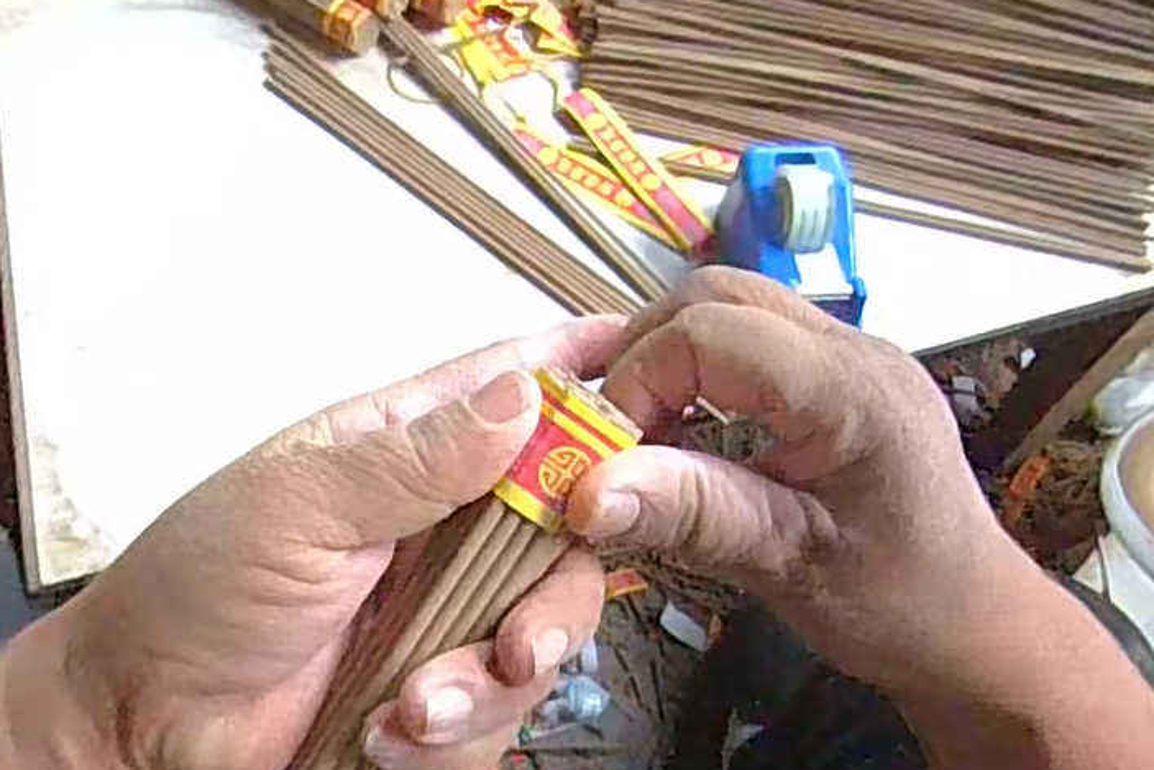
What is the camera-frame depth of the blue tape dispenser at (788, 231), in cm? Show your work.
Opposite edges: (832, 145), (832, 316)
Actual size across the view ≈ 8.4 cm
Size in the image = 316 - 145 = 171 px
Focal length ≈ 990 px
Depth = focal length · actual size / size in the image = 990 · 8.4 / 171 = 48.6 cm
